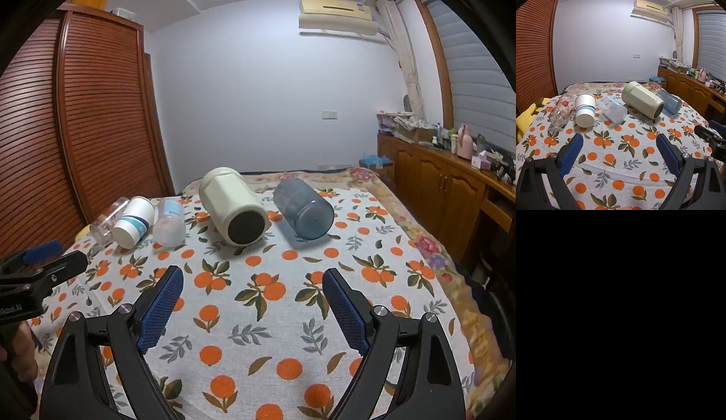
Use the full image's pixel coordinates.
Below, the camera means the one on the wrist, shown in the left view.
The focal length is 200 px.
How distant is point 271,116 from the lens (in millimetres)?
1929

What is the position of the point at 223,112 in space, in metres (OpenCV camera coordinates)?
(-0.318, -1.121, 1.967)

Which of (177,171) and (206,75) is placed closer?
(206,75)

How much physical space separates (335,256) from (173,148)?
2.44 meters

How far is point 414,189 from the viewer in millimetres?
1245

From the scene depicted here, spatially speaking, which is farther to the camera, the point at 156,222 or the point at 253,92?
the point at 253,92

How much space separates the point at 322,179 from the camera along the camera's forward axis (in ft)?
4.10

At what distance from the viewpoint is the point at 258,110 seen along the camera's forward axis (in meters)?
1.91

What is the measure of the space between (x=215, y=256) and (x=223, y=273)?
0.04m

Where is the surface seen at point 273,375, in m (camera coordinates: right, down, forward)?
(0.017, 0.129, 0.119)

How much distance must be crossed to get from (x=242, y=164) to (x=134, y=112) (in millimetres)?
1421

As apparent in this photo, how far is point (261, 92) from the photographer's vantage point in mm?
1808

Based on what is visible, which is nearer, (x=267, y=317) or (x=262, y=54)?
(x=267, y=317)

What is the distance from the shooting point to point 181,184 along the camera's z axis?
8.112 ft

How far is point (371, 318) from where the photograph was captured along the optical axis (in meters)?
0.06

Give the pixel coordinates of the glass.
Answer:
[108, 221]

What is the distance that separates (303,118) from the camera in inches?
74.53

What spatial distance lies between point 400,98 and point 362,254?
2465mm
